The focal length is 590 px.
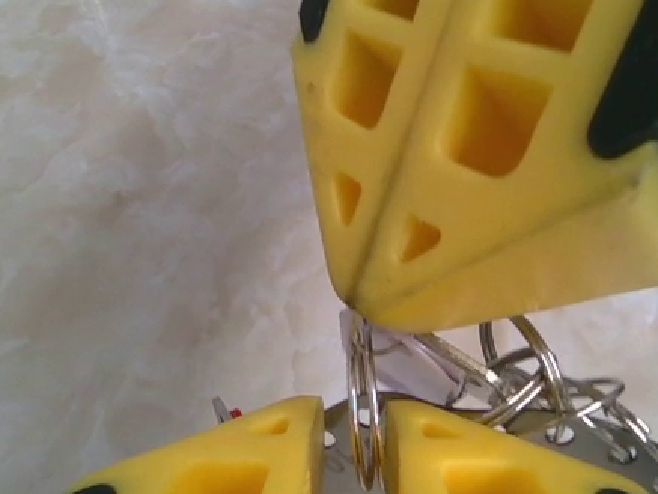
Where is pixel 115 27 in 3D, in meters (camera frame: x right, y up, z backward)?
(-0.143, 0.147, -0.392)

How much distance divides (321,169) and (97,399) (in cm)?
20.3

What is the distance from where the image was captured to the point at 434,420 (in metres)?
0.083

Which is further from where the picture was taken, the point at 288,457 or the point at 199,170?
the point at 199,170

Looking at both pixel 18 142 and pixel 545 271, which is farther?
pixel 18 142

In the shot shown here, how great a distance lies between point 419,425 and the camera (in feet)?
0.269

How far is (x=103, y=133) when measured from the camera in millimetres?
333

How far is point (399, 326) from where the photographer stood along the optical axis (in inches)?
2.98

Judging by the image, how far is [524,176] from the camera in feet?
0.181

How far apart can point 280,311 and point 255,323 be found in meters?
0.012

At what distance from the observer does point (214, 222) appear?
297 millimetres

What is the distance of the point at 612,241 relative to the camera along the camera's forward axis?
0.056m

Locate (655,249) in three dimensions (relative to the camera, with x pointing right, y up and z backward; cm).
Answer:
(3.4, 0.0, -5.9)

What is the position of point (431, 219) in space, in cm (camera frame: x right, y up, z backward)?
(1.1, 0.3, -6.4)

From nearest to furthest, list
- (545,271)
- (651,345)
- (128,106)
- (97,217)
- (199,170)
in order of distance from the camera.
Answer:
(545,271), (651,345), (97,217), (199,170), (128,106)

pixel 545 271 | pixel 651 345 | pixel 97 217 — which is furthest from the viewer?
pixel 97 217

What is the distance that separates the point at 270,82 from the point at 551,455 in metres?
0.323

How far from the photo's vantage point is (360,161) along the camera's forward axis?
2.79 inches

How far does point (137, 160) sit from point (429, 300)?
0.281 metres

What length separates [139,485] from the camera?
68 mm

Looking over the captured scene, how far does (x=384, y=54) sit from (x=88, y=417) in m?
0.215

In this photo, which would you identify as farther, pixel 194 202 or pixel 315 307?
pixel 194 202

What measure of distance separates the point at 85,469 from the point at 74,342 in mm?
54
